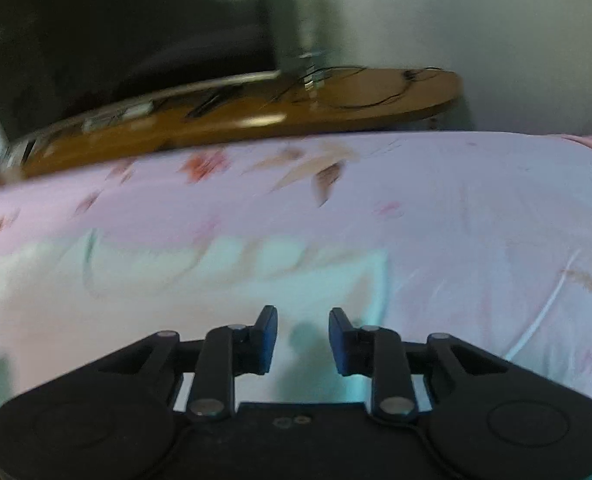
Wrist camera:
[INFO] viewer distance to the wooden TV stand at <268, 113>: 69 cm
[INFO] point <98, 274> z-depth: 26 cm
[INFO] distance from camera to point <238, 261>: 24 cm
[INFO] point <41, 201> z-depth: 39 cm
[INFO] depth of point <362, 260>: 23 cm
[INFO] point <236, 133> depth (from camera): 67 cm
[INFO] farther item, point <492, 330> vs point <250, 220>: point <250, 220>
[INFO] point <362, 260> to the wooden TV stand at <268, 113> dist: 56 cm
